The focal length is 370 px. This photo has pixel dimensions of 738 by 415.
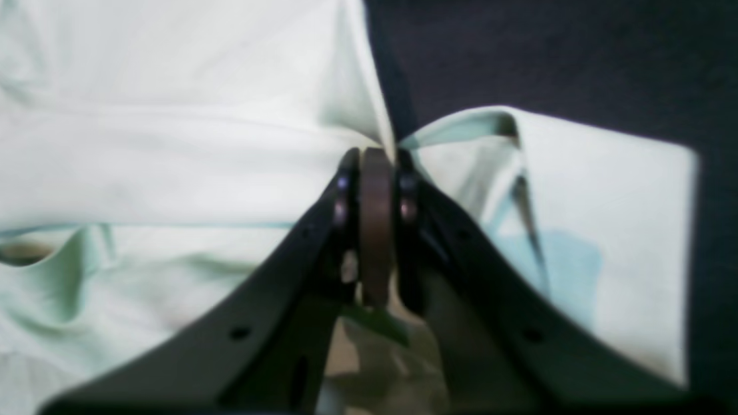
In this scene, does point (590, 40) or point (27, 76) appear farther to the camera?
point (27, 76)

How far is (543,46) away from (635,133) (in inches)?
1.70

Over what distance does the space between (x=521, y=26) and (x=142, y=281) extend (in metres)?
0.177

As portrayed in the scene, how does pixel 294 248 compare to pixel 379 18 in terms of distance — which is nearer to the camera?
pixel 294 248

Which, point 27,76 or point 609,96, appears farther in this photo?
point 27,76

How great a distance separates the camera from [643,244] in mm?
109

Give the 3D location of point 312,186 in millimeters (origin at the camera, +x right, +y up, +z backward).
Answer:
(-21, 8, -134)

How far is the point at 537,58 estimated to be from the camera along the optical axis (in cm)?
12.7

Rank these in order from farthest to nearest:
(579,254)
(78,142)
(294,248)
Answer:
1. (78,142)
2. (579,254)
3. (294,248)

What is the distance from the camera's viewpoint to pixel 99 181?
0.526 feet

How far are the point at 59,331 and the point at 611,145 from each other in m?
0.233

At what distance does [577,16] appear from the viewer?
0.400ft

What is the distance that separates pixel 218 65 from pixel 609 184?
0.149 metres

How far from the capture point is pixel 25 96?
0.573 ft

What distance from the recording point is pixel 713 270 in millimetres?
114

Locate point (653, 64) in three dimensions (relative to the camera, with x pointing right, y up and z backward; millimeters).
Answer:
(94, 47, -116)

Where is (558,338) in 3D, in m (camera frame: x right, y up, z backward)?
(0.030, -0.021, -0.056)

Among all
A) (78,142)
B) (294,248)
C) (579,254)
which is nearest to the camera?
(294,248)

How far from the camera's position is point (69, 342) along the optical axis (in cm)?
16.3

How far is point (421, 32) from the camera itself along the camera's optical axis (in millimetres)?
137

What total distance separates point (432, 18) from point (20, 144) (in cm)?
19.3

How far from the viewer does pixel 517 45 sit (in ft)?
0.421

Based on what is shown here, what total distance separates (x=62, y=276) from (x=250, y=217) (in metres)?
0.093
